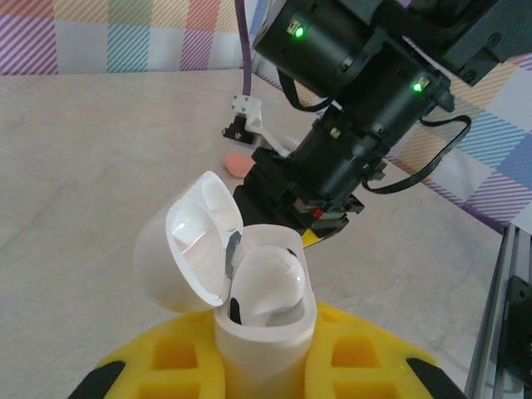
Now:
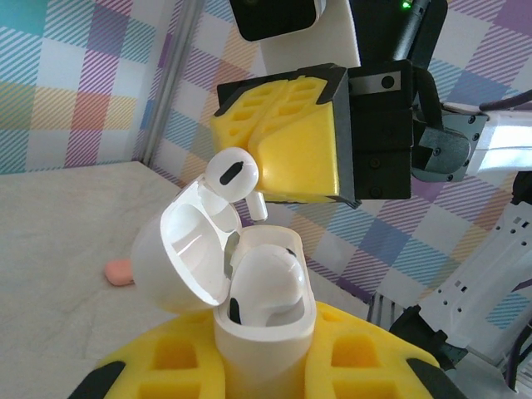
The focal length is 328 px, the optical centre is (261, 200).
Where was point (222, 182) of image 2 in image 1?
moved
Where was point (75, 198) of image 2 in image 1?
[192, 97]
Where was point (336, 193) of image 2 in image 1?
moved
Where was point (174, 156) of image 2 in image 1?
hidden
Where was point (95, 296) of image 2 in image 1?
hidden
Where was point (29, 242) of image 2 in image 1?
[157, 130]
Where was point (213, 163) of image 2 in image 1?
moved
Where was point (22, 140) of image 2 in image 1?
[144, 37]
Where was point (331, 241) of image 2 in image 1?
[460, 161]
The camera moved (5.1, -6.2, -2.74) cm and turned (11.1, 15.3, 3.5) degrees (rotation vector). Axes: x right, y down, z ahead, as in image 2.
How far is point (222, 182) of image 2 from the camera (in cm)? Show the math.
Match in image 1: it moved, so can't triangulate
Depth ≈ 9.5 cm
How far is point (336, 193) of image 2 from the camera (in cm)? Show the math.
Match in image 1: it moved, so can't triangulate
Depth ≈ 11.7 cm
